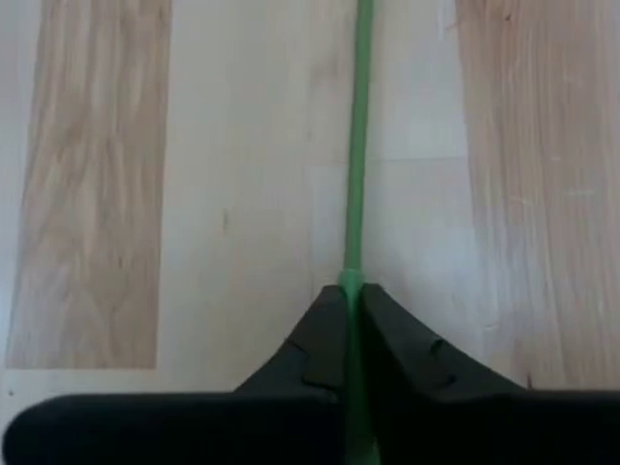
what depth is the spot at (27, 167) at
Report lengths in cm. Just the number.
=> 11.1
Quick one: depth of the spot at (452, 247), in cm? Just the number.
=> 9.4
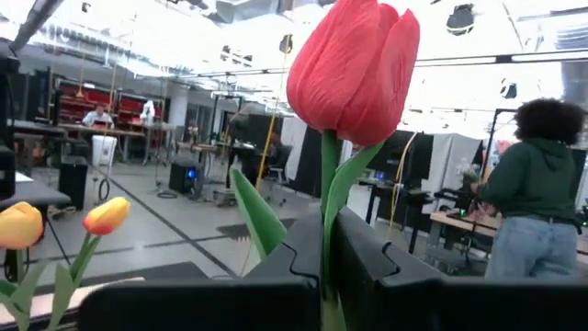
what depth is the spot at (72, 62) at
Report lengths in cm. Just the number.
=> 491.9
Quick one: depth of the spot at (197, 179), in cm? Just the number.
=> 510.3
